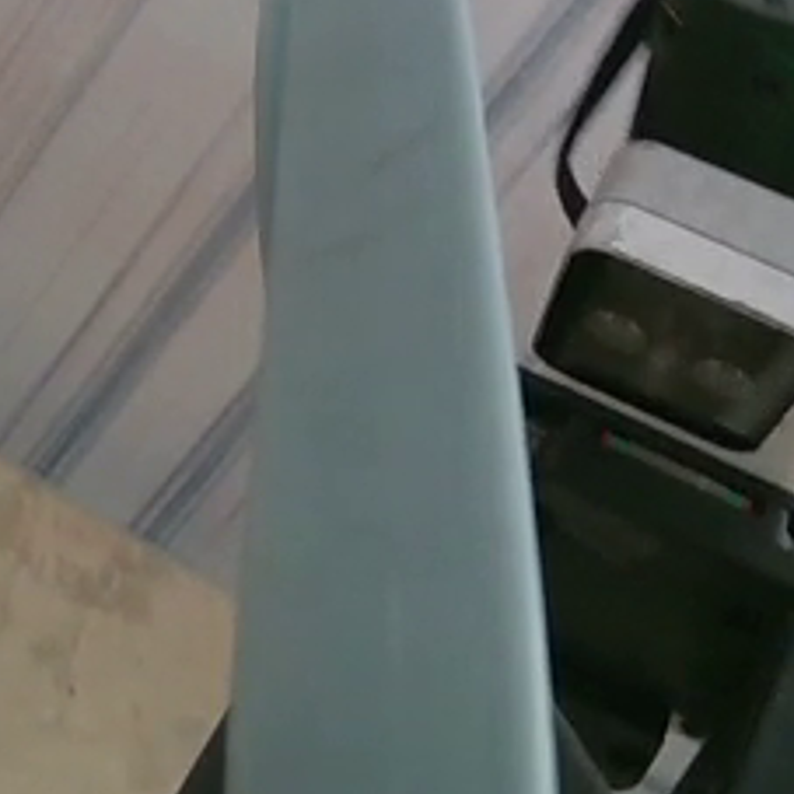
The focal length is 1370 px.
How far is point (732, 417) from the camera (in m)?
0.219
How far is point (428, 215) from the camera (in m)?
0.079
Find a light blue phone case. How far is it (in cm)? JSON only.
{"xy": [379, 557], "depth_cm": 6.6}
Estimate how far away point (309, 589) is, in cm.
6.5
